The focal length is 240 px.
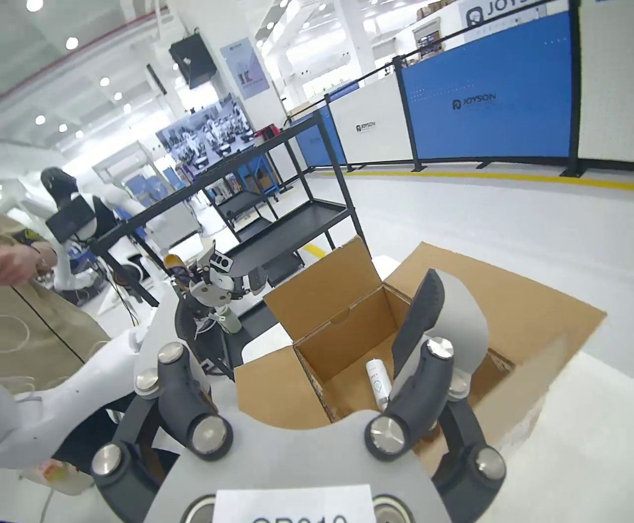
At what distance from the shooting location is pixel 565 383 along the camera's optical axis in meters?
0.365

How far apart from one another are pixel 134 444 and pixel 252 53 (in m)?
4.430

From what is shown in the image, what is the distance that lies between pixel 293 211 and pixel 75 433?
100.7 cm

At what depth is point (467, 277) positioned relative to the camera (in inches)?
15.90

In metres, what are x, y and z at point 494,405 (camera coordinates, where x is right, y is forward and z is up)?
(0.208, 0.267, -0.163)

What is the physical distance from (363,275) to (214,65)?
4.264m

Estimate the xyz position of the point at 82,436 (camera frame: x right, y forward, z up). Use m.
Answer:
(-0.621, 0.594, -0.460)

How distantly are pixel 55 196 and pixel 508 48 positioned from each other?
10.108 feet

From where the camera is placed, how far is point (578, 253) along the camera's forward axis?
1178 millimetres

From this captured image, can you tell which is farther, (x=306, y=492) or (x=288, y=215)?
(x=288, y=215)

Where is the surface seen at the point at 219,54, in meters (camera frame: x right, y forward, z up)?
(-1.314, 3.095, 2.907)

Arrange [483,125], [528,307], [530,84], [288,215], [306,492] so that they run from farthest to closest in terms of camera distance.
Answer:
[483,125] > [530,84] > [288,215] > [528,307] > [306,492]

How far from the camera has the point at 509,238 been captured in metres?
1.434

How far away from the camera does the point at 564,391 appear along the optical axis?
0.359m

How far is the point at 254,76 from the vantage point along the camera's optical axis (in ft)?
10.784

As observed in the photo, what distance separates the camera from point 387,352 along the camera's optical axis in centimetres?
53.2

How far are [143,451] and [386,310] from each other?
1.620ft

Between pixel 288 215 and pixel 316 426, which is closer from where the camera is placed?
pixel 316 426

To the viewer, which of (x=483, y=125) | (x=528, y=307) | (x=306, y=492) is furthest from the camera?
(x=483, y=125)

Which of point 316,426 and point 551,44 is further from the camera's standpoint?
point 551,44

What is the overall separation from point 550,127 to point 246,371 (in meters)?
2.567

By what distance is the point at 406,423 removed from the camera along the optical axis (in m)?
0.060

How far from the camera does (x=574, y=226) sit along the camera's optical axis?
51.47 inches
